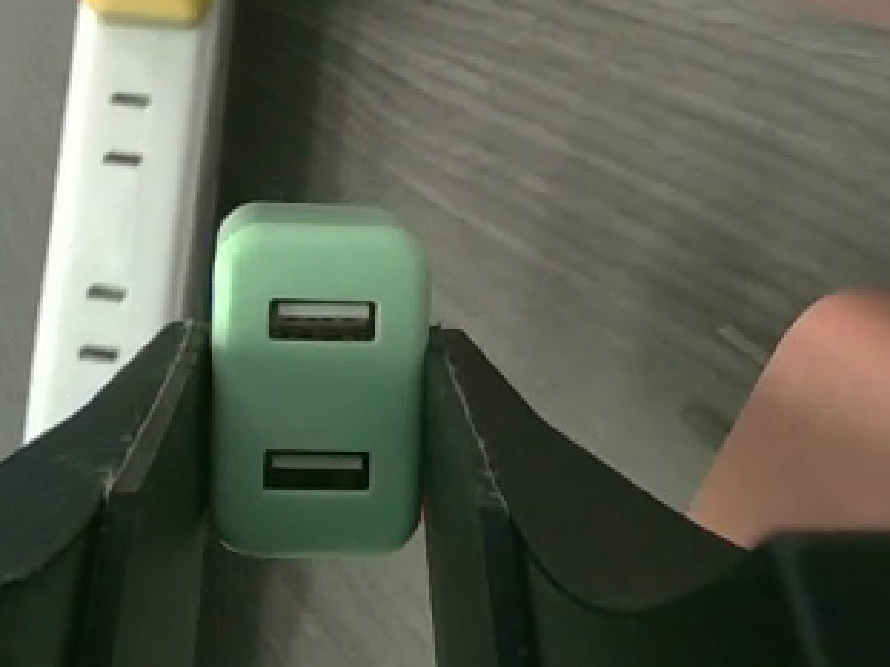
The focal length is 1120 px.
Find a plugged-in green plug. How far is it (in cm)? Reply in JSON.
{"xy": [319, 339], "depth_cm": 13.0}
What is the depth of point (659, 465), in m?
0.18
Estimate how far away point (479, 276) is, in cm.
21.8
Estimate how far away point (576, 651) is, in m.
0.06
